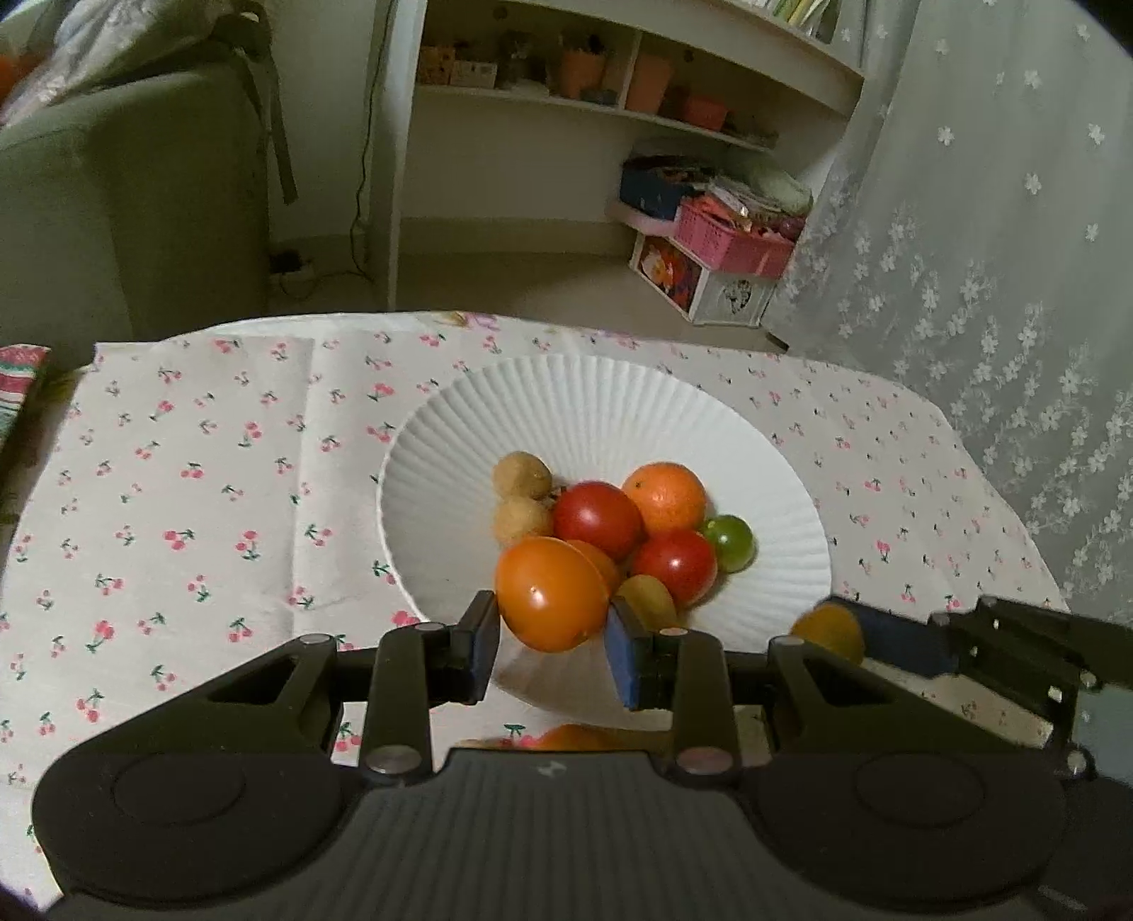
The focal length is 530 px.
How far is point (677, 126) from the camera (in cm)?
96.7
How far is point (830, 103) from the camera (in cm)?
77.6
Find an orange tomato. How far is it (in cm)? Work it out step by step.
Pixel: (552, 596)
Endpoints: (518, 543), (581, 643)
Size in pixels = √((581 - 518)² + (643 - 543)²) = 118 px
True size ≈ 3.3 cm
Distance = focal length × true size / size in pixels = 530 × 3.3 / 118 = 14.8 cm
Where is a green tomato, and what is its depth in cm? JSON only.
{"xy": [729, 535], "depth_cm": 22.8}
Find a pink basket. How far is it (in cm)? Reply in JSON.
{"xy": [717, 244], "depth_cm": 104.2}
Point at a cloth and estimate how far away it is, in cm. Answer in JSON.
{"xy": [198, 523], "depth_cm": 22.3}
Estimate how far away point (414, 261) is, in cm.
115.9
